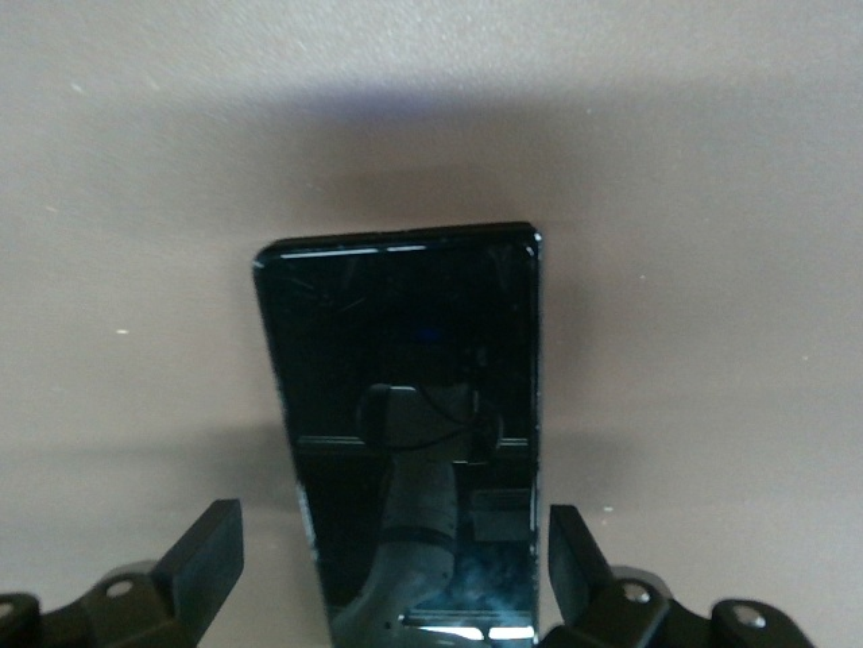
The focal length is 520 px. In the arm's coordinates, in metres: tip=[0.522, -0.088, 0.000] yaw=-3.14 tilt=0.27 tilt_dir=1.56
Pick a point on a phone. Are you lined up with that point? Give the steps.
Phone: pixel (402, 334)
Going straight down, the gripper lands at: (400, 516)
Error right in the image: about 0.003 m
Error up in the image: about 0.067 m
Image right, in the arm's axes = (cos(yaw), sin(yaw)) = (cos(-3.14), sin(-3.14)) = (-1.000, -0.002)
Image up, in the arm's axes = (-sin(yaw), cos(yaw)) = (0.002, -1.000)
Move = error right * image right + error up * image up = 0.003 * (-1.000, -0.002) + 0.067 * (0.002, -1.000) = (-0.003, -0.067) m
Goal = tip + move = (0.522, -0.088) + (-0.003, -0.067) = (0.519, -0.155) m
Distance to move = sqrt((-0.003)^2 + (-0.067)^2) = 0.067 m
Lined up (within 0.02 m)? 0.067 >= 0.02, so no
